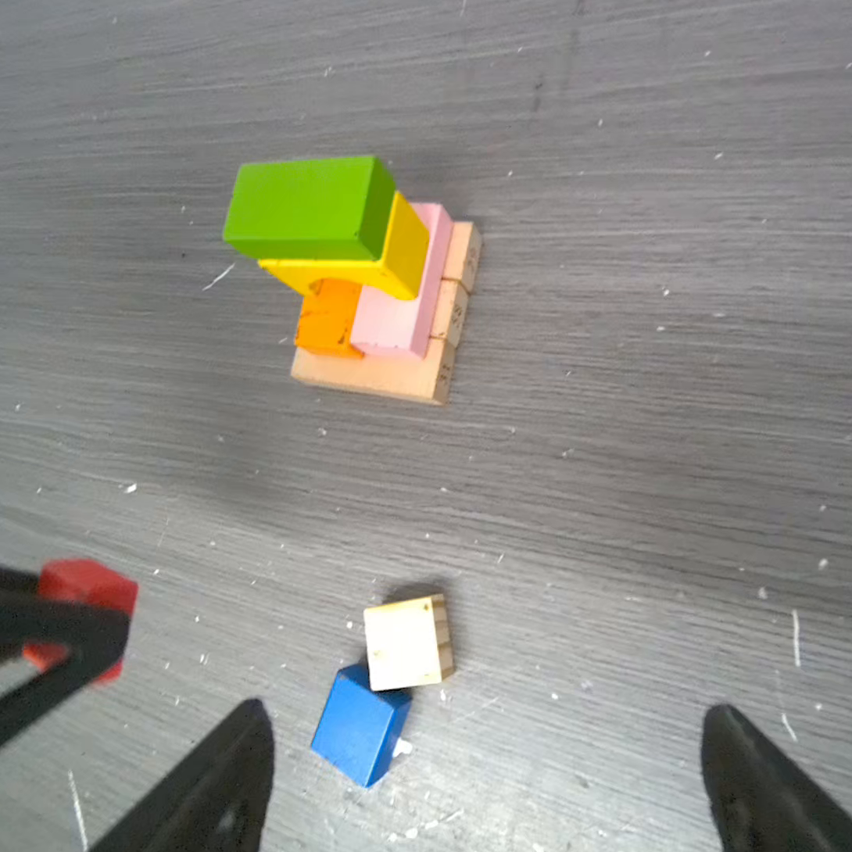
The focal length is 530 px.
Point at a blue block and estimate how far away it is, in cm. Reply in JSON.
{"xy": [359, 732], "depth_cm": 20.2}
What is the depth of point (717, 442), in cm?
19.5
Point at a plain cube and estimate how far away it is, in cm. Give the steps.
Location: (406, 642)
Opposite edges: (366, 649), (450, 637)
Span in pixels = √((450 − 366)² + (649 − 637)²) = 85 px
Actual span ≈ 3.4 cm
Depth = focal length × actual span ÷ span in pixels = 530 × 3.4 ÷ 85 = 21.2 cm
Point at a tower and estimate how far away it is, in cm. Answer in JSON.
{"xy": [371, 298], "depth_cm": 22.1}
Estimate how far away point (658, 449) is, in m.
0.201
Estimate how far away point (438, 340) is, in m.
0.224
